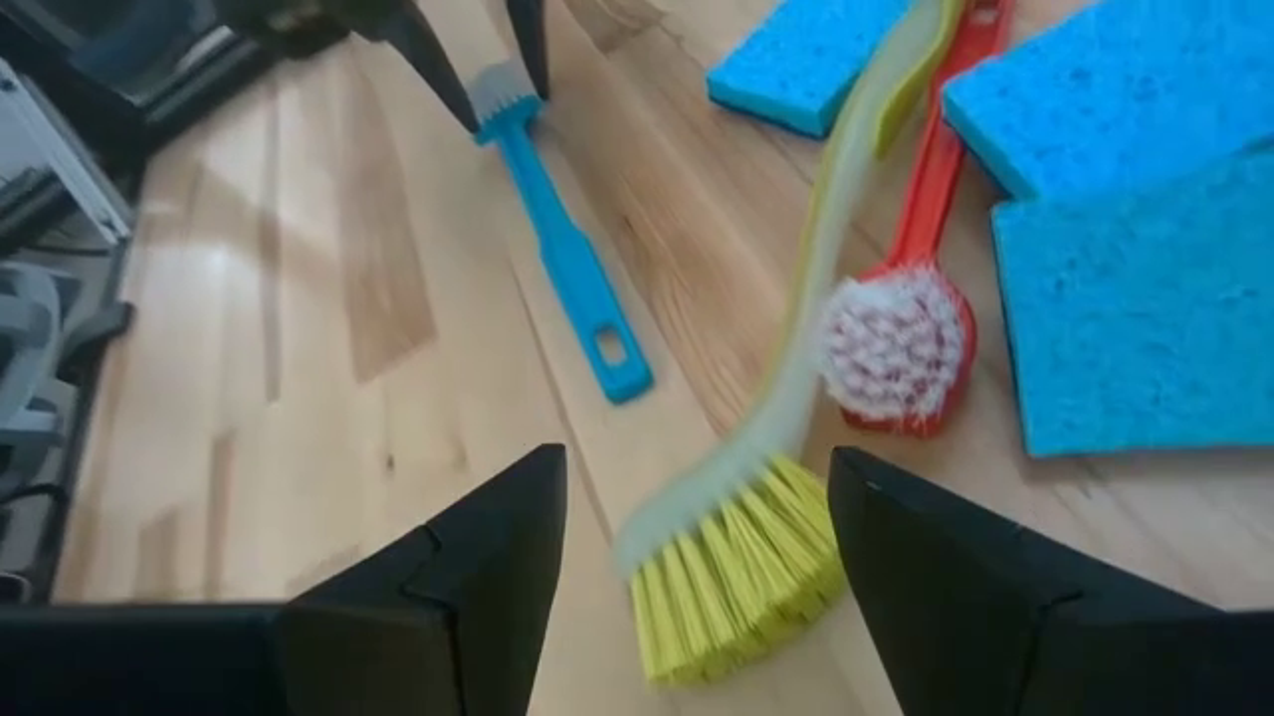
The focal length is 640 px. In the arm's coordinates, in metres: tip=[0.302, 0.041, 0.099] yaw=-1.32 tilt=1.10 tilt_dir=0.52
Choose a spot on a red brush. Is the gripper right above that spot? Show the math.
Red brush: at (900, 329)
Where the gripper would land: (797, 576)
Offset right in the image: about 0.038 m
Offset up in the image: about 0.051 m
Image right, in the arm's axes = (cos(yaw), sin(yaw)) = (cos(-1.32), sin(-1.32)) = (0.248, -0.969)
Image up, in the arm's axes = (-sin(yaw), cos(yaw)) = (0.969, 0.248)
Move = offset right * image right + offset up * image up = 0.038 * (0.248, -0.969) + 0.051 * (0.969, 0.248) = (0.059, -0.024) m
Target = tip + move = (0.302, 0.041) + (0.059, -0.024) = (0.361, 0.017) m
Length of the move = sqrt(0.059^2 + (-0.024)^2) = 0.064 m
Lined up (within 0.02 m)? 0.064 >= 0.02, so no
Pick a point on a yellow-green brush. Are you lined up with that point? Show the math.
Yellow-green brush: at (727, 557)
Where the gripper would land: (797, 576)
Offset right in the image: about -0.017 m
Offset up in the image: about 0.007 m
Image right, in the arm's axes = (cos(yaw), sin(yaw)) = (cos(-1.32), sin(-1.32)) = (0.248, -0.969)
Image up, in the arm's axes = (-sin(yaw), cos(yaw)) = (0.969, 0.248)
Move = offset right * image right + offset up * image up = -0.017 * (0.248, -0.969) + 0.007 * (0.969, 0.248) = (0.003, 0.018) m
Target = tip + move = (0.302, 0.041) + (0.003, 0.018) = (0.305, 0.059) m
Length of the move = sqrt(0.003^2 + 0.018^2) = 0.018 m
Lined up (within 0.02 m)? 0.018 < 0.02, so yes
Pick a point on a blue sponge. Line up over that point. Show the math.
Blue sponge: at (1129, 96)
Where the gripper would land: (797, 576)
Offset right in the image: about 0.109 m
Offset up in the image: about 0.104 m
Image right, in the arm's axes = (cos(yaw), sin(yaw)) = (cos(-1.32), sin(-1.32)) = (0.248, -0.969)
Image up, in the arm's axes = (-sin(yaw), cos(yaw)) = (0.969, 0.248)
Move = offset right * image right + offset up * image up = 0.109 * (0.248, -0.969) + 0.104 * (0.969, 0.248) = (0.128, -0.080) m
Target = tip + move = (0.302, 0.041) + (0.128, -0.080) = (0.430, -0.039) m
Length of the move = sqrt(0.128^2 + (-0.080)^2) = 0.151 m
Already lined up (within 0.02 m)? 0.151 >= 0.02, so no
